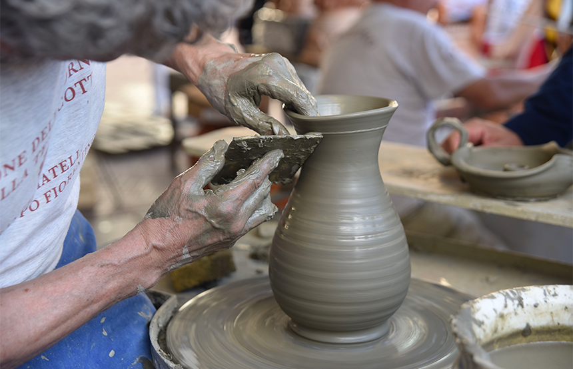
**Farther one, the wet clay vase at (x=341, y=229) or the yellow sponge at (x=203, y=270)?
1. the yellow sponge 2. the wet clay vase**
1

**Need to know how long the wet clay vase at (x=341, y=229) is before moving on.
1. 45.3 cm 2. 27.5 cm**
2

**How much is the distance from the yellow sponge at (x=203, y=270) to the wet clay vase at (x=341, y=229)?
1. 12.9 cm 2. 127.6 cm 3. 59.4 cm 4. 27.6 cm**
4

**Would the wet clay vase at (x=341, y=229) go between two walls 8 cm apart?
1. Yes 2. No**
2

